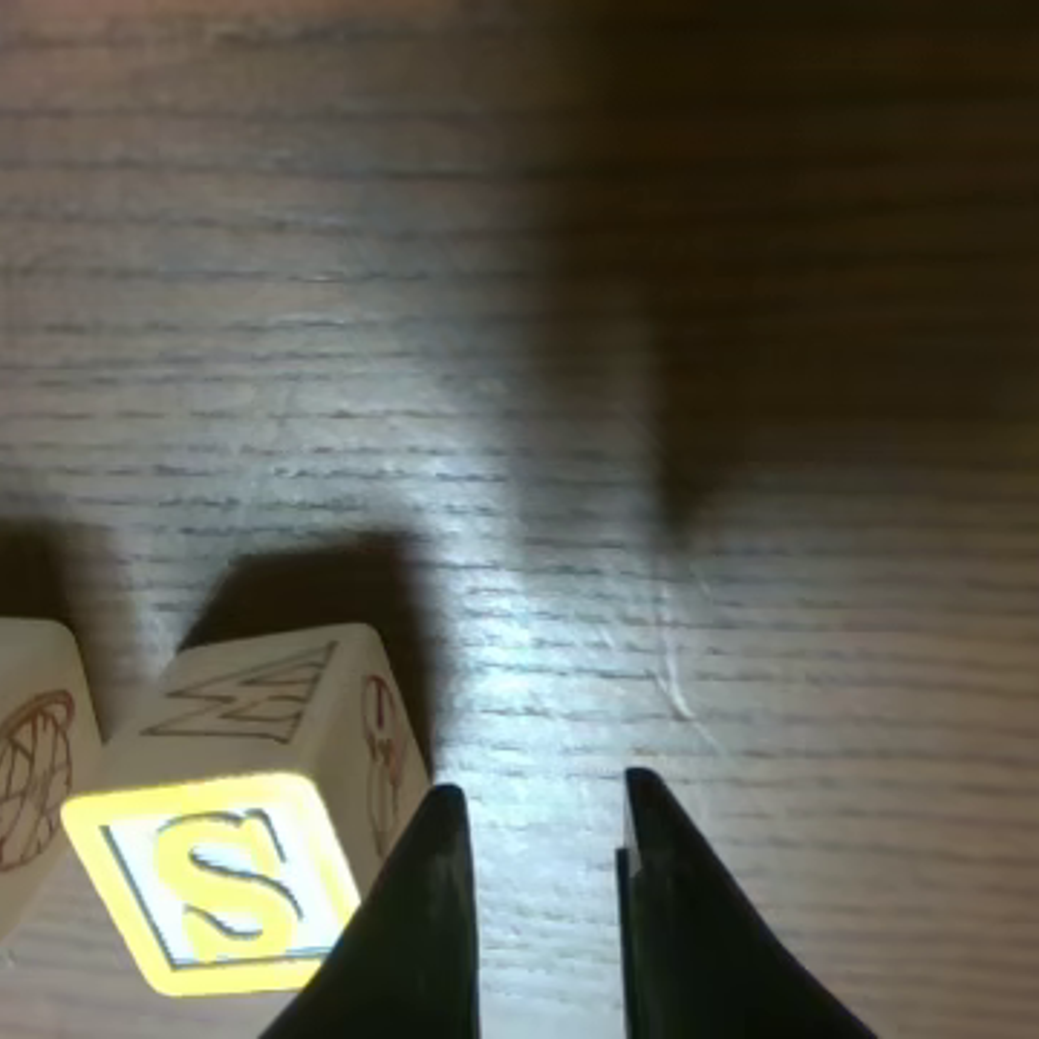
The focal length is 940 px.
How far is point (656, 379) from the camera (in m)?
0.10
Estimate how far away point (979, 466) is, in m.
0.11
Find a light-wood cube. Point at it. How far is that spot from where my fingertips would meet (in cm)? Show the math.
Where the fingertips would meet: at (517, 859), depth ≈ 9.5 cm
Light-wood cube: at (235, 823), depth ≈ 10.0 cm
Forward = object depth - fingertip depth = 10.0 - 9.5 = 0.5 cm
Right of the fingertips ≈ -3.0 cm
Down from the fingertips ≈ -0.2 cm
Distance = √(forward² + right² + down²) = √(0.5² + (-3.0)² + (-0.2)²) = 3.0 cm
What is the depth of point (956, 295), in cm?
9.9
